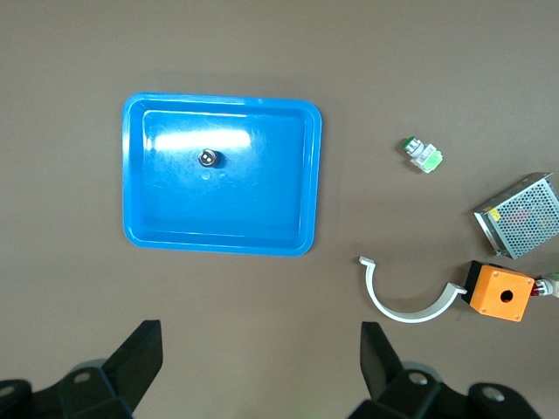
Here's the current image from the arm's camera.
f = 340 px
sensor-to-spot at pixel [527, 347] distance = 0.64 m
the spot at pixel [38, 60] z distance from camera = 0.58 m
the spot at pixel [300, 276] to the spot at pixel [334, 323] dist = 0.11 m
camera range to the spot at pixel [35, 335] = 0.65 m
the spot at pixel [512, 69] distance from viewpoint = 0.57 m
